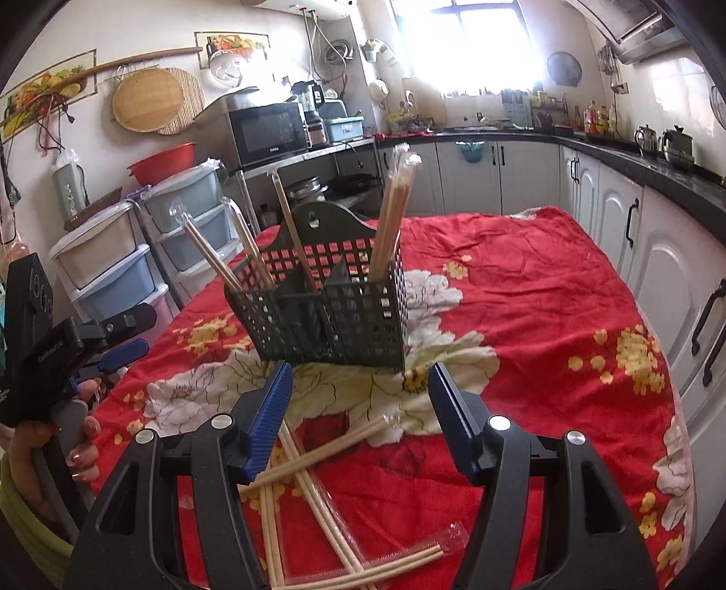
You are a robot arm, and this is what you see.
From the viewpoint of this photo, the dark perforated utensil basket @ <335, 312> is 248 millimeters away.
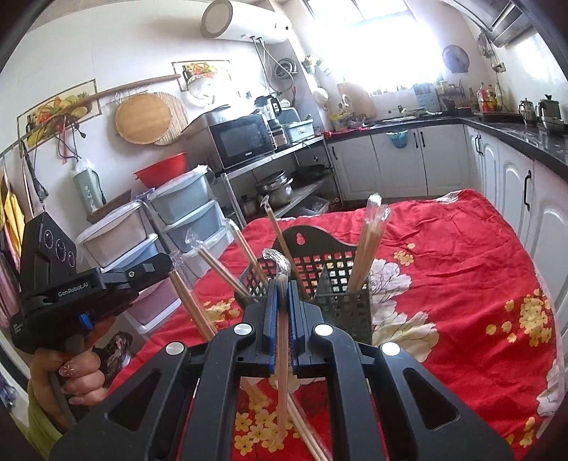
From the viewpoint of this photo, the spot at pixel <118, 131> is 868 millimeters away.
